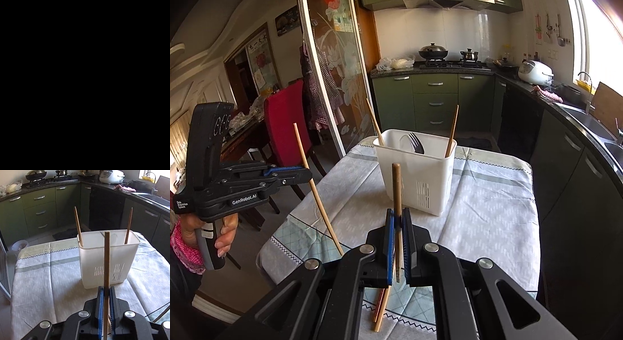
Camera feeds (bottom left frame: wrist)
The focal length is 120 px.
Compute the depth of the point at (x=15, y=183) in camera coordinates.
Judging by eye, the point at (x=15, y=183) is 1.40 metres from the camera.
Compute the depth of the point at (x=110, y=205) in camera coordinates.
Judging by eye, the point at (x=110, y=205) is 1.27 metres from the camera.
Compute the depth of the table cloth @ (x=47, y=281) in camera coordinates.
Judging by eye, the table cloth @ (x=47, y=281) is 0.38 metres from the camera.
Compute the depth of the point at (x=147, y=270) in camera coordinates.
Judging by eye, the point at (x=147, y=270) is 0.41 metres from the camera.
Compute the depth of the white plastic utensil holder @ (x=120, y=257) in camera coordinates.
Judging by eye, the white plastic utensil holder @ (x=120, y=257) is 0.29 metres from the camera.
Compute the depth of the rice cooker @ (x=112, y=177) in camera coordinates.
Judging by eye, the rice cooker @ (x=112, y=177) is 1.31 metres from the camera.
